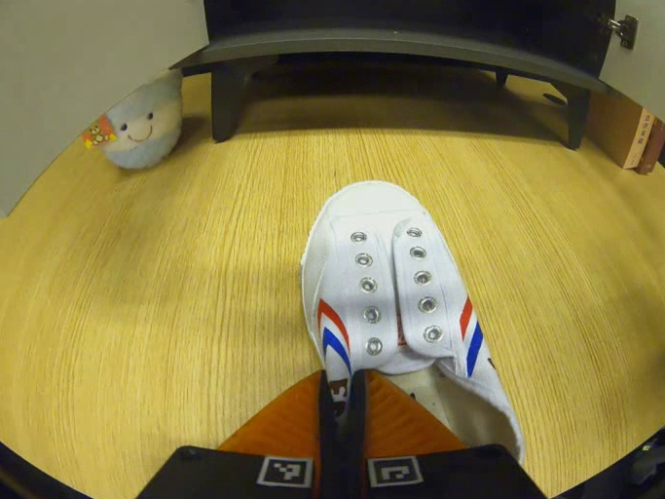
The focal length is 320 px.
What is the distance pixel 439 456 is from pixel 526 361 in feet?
0.500

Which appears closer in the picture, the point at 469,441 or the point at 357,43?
the point at 469,441

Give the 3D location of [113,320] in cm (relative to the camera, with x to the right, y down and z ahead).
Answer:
(-17.2, 6.5, 19.5)

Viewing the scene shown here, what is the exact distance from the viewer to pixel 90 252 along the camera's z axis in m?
0.233

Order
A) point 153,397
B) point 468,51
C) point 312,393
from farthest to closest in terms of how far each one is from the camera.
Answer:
point 468,51
point 153,397
point 312,393

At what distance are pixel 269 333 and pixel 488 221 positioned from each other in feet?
0.687

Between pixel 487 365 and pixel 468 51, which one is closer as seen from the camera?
pixel 487 365

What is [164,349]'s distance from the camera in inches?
7.28

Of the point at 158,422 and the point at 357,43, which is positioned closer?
the point at 158,422

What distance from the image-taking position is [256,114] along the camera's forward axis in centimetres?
36.6

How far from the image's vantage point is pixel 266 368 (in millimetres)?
181

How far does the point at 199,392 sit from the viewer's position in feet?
0.552

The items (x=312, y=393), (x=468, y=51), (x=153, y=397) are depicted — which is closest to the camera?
(x=312, y=393)

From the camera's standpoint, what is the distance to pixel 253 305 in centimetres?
20.8

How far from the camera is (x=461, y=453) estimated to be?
2.60 inches

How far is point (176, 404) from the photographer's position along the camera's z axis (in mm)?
161

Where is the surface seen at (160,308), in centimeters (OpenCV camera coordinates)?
(-12.9, 5.1, 20.5)

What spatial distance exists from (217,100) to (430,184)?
0.808 ft

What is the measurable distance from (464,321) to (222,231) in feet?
0.651

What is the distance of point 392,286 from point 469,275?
0.327ft

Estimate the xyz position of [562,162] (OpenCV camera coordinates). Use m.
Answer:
(0.304, -0.127, 0.314)

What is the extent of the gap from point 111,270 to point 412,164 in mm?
310

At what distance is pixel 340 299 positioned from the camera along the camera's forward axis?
0.150m
